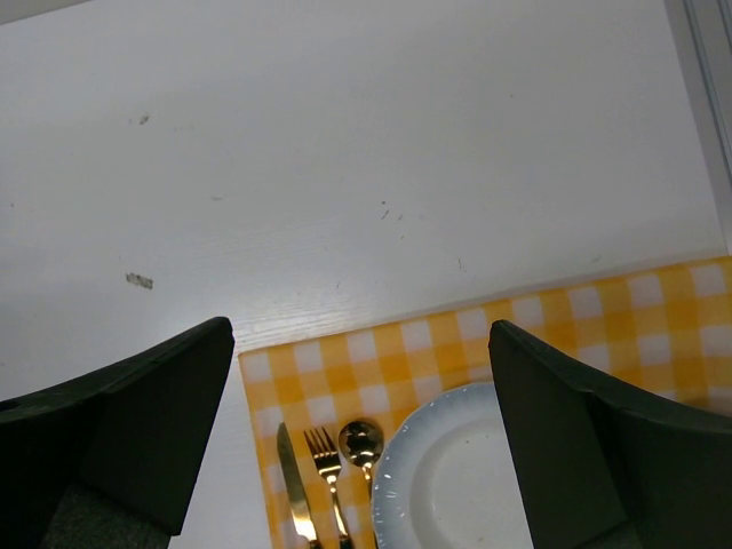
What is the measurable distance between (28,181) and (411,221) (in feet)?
1.339

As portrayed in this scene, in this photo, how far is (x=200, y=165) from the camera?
450 mm

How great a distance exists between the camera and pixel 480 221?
1.361 ft

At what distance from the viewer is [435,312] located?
1.359 feet

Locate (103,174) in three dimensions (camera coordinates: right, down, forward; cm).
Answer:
(-28.3, -10.0, 46.1)

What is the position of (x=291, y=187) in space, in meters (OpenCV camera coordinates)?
(-0.083, -0.082, 0.437)

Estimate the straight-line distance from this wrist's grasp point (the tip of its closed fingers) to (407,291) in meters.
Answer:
0.271

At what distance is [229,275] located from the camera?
1.441 ft

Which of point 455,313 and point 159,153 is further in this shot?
point 159,153

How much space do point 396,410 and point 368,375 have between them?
0.130ft

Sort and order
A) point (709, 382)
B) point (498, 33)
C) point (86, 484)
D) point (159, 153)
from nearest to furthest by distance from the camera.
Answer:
point (86, 484)
point (709, 382)
point (498, 33)
point (159, 153)

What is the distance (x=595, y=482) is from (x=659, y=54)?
0.463 metres

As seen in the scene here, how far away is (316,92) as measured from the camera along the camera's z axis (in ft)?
1.444

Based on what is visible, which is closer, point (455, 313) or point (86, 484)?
point (86, 484)

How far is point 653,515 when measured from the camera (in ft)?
0.203

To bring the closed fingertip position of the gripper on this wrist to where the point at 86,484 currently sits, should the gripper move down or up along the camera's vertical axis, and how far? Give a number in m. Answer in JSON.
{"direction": "down", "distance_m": 0.019}

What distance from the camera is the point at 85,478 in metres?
0.079

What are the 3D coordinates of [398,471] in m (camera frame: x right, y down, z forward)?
(0.019, 0.168, 0.375)

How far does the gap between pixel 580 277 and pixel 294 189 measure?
27.8 centimetres

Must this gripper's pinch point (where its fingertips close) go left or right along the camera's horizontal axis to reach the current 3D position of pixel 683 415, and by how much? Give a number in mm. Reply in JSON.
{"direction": "right", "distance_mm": 54}

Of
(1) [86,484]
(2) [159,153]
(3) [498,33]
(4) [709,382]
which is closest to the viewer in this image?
(1) [86,484]

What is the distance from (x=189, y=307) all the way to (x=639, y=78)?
0.478m

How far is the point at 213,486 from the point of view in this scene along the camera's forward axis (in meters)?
0.427

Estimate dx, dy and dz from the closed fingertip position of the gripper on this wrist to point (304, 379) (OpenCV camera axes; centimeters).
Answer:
(-6.0, 8.0, 26.3)

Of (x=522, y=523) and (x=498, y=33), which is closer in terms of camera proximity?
(x=522, y=523)

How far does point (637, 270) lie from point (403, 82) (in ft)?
0.907

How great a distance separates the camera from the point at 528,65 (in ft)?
1.373
